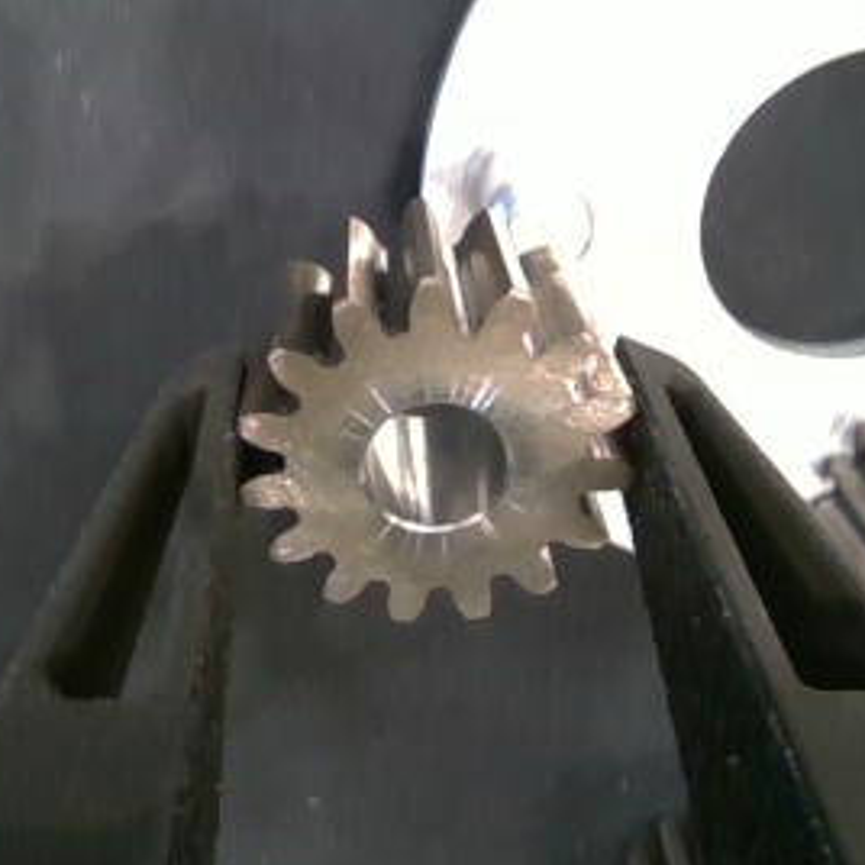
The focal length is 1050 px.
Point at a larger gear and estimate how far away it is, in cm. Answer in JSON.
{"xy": [430, 472], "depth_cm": 11.2}
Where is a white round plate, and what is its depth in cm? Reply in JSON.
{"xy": [637, 133], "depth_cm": 16.0}
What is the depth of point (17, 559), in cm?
20.6
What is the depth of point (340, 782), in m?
0.23
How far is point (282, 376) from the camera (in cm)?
10.4
